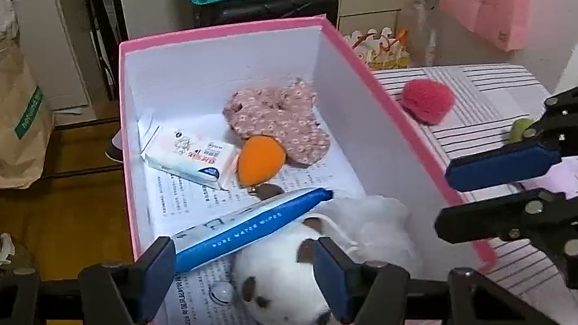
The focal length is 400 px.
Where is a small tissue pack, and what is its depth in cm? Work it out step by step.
Location: (190, 156)
Opposite edges: (147, 145), (234, 169)
Apparent size = √((234 - 147)² + (169 - 145)²) = 90 px
Real size ≈ 8.8 cm
Depth = focal length · real size / apparent size = 400 · 8.8 / 90 = 39.1 cm
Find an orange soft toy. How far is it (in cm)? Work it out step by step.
Location: (260, 161)
Opposite edges: (237, 181), (277, 141)
Apparent size = √((277 - 237)² + (181 - 141)²) = 57 px
Real size ≈ 5.0 cm
Depth = focal length · real size / apparent size = 400 · 5.0 / 57 = 35.1 cm
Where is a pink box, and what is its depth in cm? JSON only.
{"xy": [365, 89], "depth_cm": 33.1}
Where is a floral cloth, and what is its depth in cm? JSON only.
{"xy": [279, 121], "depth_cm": 37.3}
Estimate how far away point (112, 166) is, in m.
1.232
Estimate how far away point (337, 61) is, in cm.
37.0
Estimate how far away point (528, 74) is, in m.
0.521
